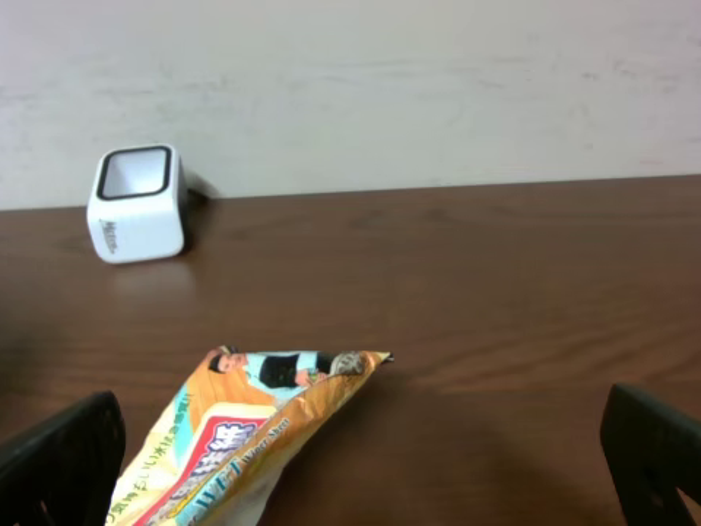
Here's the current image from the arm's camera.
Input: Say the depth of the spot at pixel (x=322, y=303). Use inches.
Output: ~16 inches
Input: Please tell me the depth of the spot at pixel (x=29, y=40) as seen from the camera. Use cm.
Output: ~52 centimeters
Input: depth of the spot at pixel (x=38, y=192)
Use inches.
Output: ~24 inches
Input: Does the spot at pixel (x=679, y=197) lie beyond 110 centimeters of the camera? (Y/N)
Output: N
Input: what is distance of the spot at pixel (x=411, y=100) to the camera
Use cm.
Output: ~55 centimeters
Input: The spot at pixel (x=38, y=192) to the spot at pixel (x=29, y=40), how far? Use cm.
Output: ~19 centimeters
